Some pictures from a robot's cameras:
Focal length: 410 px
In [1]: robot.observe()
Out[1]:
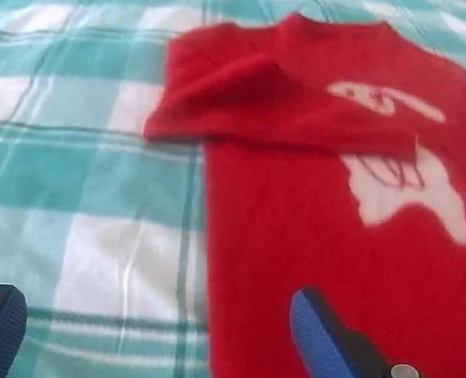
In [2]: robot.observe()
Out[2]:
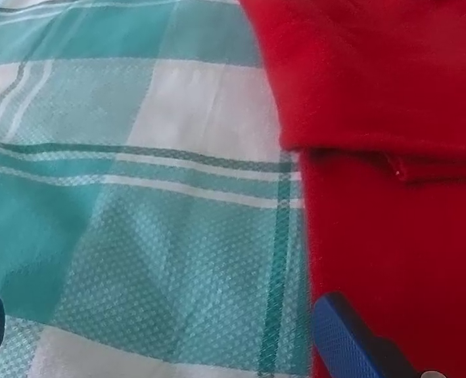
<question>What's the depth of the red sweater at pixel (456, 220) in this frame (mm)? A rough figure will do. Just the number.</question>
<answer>152</answer>
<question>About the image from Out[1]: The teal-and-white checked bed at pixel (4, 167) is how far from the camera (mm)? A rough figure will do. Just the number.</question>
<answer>286</answer>
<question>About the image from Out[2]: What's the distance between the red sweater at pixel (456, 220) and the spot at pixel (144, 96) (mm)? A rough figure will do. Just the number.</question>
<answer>168</answer>
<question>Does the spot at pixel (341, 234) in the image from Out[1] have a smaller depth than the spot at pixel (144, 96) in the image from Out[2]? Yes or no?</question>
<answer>No</answer>
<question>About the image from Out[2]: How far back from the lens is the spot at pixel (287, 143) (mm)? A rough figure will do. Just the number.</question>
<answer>186</answer>
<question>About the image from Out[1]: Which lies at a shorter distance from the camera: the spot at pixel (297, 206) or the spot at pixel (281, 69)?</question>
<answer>spot at pixel (297, 206)</answer>
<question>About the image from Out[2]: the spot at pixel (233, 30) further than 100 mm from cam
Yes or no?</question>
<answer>Yes</answer>
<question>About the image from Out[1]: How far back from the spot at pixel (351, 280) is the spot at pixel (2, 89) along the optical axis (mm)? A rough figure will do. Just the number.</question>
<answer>104</answer>
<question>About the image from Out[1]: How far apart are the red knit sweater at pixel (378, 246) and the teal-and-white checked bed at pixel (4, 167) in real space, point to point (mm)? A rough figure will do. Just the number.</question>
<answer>293</answer>
